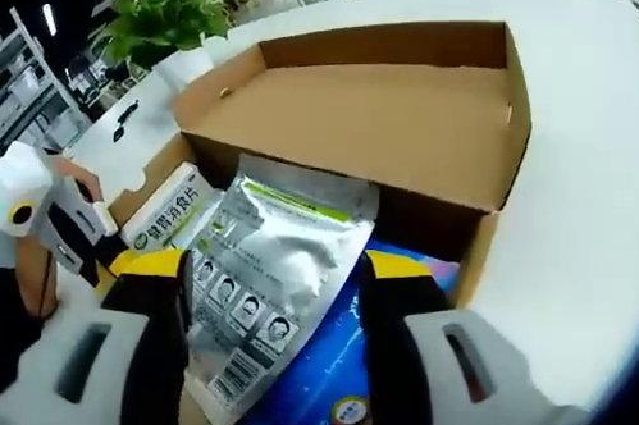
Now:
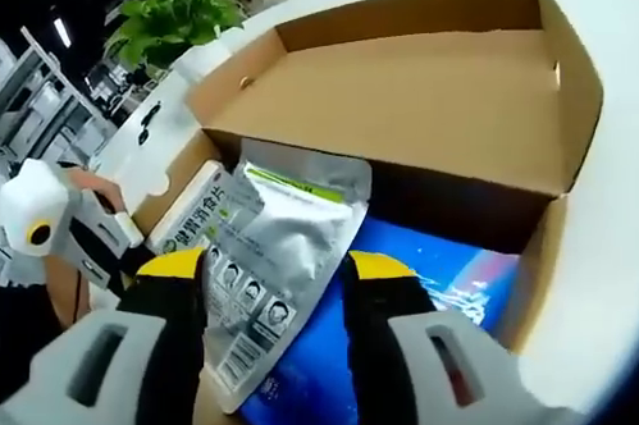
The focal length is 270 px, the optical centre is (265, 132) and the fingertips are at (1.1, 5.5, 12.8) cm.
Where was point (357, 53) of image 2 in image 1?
[335, 75]
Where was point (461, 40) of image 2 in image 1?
[432, 73]
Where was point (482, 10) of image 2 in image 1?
[453, 48]
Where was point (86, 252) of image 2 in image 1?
[61, 237]
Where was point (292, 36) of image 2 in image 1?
[273, 54]
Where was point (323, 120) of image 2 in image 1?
[295, 134]
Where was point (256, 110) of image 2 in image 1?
[234, 120]
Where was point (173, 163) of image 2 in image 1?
[151, 161]
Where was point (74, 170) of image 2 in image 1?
[58, 158]
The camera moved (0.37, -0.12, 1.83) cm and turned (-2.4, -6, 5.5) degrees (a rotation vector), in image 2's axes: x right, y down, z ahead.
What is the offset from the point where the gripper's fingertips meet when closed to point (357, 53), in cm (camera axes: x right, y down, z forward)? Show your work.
Match in image 1: (335, 75)
Lens distortion: small
Corrected for the turn = (335, 75) rotated by (2.4, 6, -5.5) degrees = (360, 53)
Parallax in x = 360 - 357 = 3 px, too small to triangulate
Depth by eye: about 22.6 cm
Right of the camera: about 8.3 cm
Down from the camera: about -7.2 cm
From the fingertips = (right, down, depth) - fingertips = (8.3, -7.2, 22.6) - (1.1, 5.5, 12.8) = (7.2, -12.7, 9.8) cm
If I closed now, would that point be between the fingertips? no
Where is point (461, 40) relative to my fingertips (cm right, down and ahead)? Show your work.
Match in image 1: (432, 73)
Lens distortion: too large to triangulate
Depth by eye: about 15.4 cm
Right of the camera: about 14.7 cm
Down from the camera: about -6.9 cm
From the fingertips = (right, down, depth) - fingertips = (14.7, -6.9, 15.4) - (1.1, 5.5, 12.8) = (13.6, -12.4, 2.6) cm
If I closed now, would that point be between the fingertips? no
